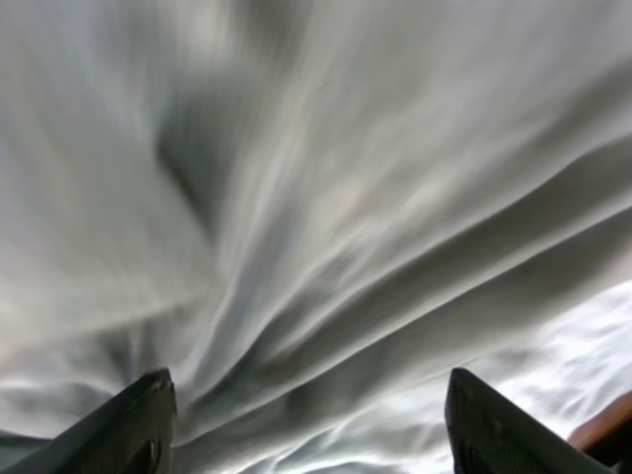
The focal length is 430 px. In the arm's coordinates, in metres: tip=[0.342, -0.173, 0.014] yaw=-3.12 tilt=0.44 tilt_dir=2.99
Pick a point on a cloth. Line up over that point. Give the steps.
Cloth: at (308, 202)
Going straight down, the gripper lands at: (272, 320)
Error right in the picture ≈ 0.011 m
Error up in the picture ≈ 0.034 m
Picture right, in the arm's axes = (cos(yaw), sin(yaw)) = (cos(-3.12), sin(-3.12)) = (-1.000, -0.022)
Picture up, in the arm's axes = (-sin(yaw), cos(yaw)) = (0.022, -1.000)
Move = error right × picture right + error up × picture up = 0.011 × (-1.000, -0.022) + 0.034 × (0.022, -1.000) = (-0.010, -0.034) m
Goal = tip + move = (0.342, -0.173) + (-0.010, -0.034) = (0.332, -0.207) m
Distance to move = √((-0.010)² + (-0.034)²) = 0.035 m
Lined up before the move (within 0.02 m)? 0.035 ≥ 0.02, so no
